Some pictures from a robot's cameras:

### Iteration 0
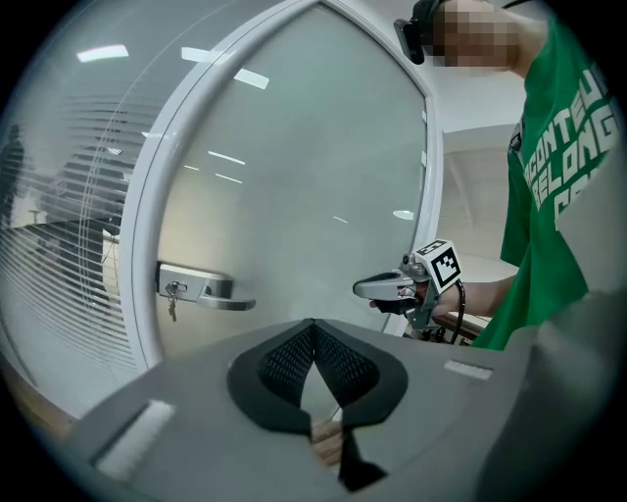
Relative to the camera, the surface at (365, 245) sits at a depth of 487 millimeters.

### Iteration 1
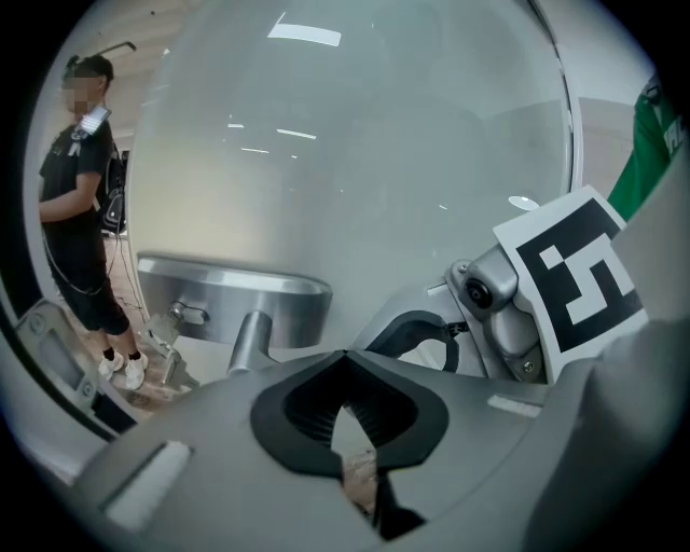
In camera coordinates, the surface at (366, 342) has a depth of 117 millimeters.
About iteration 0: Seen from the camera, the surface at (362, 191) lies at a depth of 443 millimeters.
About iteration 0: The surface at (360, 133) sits 401 millimeters from the camera.
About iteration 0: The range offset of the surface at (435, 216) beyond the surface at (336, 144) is 275 millimeters.
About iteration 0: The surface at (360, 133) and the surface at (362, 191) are 195 millimeters apart.
